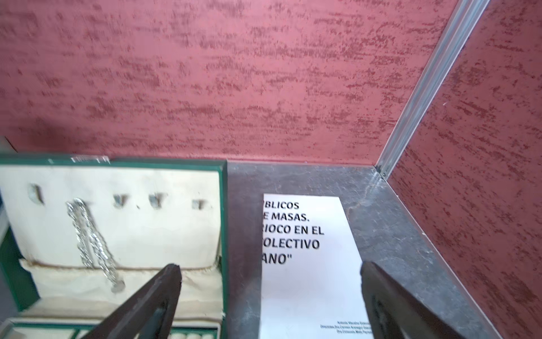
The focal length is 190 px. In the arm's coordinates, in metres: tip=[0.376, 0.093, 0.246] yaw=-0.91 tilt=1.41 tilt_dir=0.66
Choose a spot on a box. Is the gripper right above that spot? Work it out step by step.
Box: pixel (155, 202)
Where the gripper would land: below the picture
Error right in the picture: about -0.115 m
Error up in the picture: about 0.088 m
Picture right, in the arm's axes = (cos(yaw), sin(yaw)) = (cos(-0.91), sin(-0.91)) = (0.614, -0.790)
Picture up, in the arm's axes = (-sin(yaw), cos(yaw)) = (0.790, 0.614)
Move = error right * picture right + error up * picture up = -0.115 * (0.614, -0.790) + 0.088 * (0.790, 0.614) = (-0.001, 0.145) m
Goal = tip + move = (0.376, 0.093) + (-0.001, 0.145) = (0.375, 0.238) m
Distance to move = sqrt((-0.001)^2 + 0.145^2) = 0.145 m
Lined up (within 0.02 m)? 0.145 >= 0.02, so no
